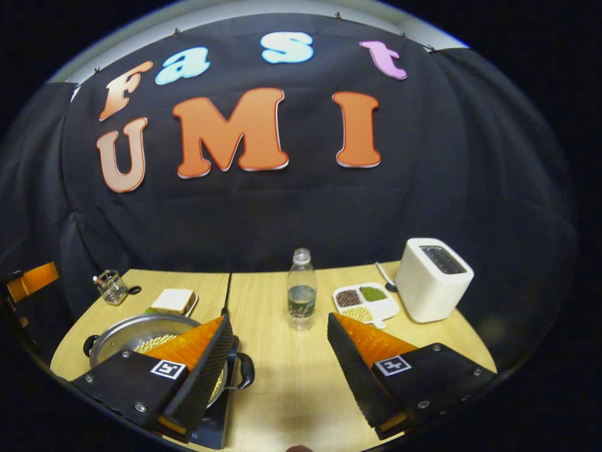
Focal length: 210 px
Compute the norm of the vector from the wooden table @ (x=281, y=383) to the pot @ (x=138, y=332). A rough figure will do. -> 326 mm.
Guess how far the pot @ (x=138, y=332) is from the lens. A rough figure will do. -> 263 mm.
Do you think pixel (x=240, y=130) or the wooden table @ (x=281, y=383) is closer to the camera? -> The wooden table @ (x=281, y=383).
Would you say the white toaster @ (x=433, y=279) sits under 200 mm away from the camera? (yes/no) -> No.
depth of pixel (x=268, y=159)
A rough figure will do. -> 597 mm.
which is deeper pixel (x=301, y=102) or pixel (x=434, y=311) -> Pixel (x=301, y=102).
